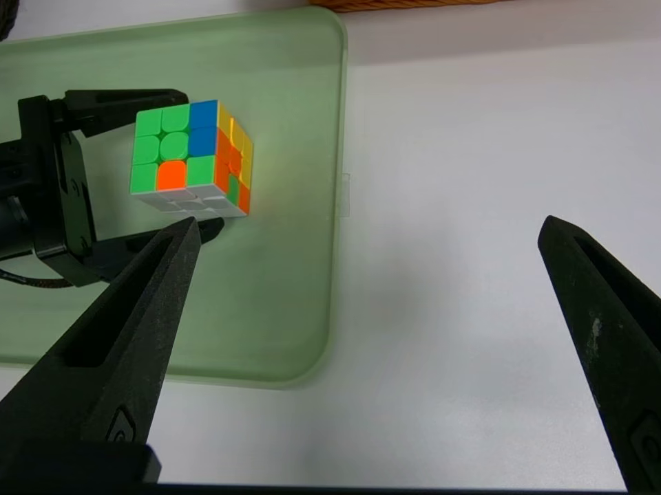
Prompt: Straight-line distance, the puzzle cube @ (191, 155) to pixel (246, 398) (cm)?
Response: 15.2cm

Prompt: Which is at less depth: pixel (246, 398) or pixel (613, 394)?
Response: pixel (613, 394)

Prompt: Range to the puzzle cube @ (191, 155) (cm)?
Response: 26.3cm

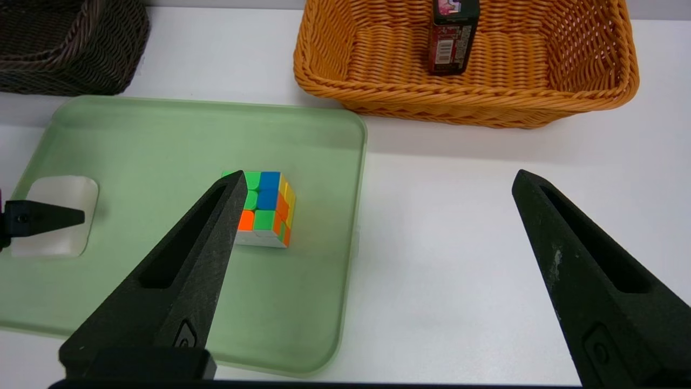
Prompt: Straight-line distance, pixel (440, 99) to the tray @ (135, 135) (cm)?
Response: 35.2cm

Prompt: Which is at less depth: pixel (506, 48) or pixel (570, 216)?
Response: pixel (570, 216)

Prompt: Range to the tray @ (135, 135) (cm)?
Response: 41.4cm

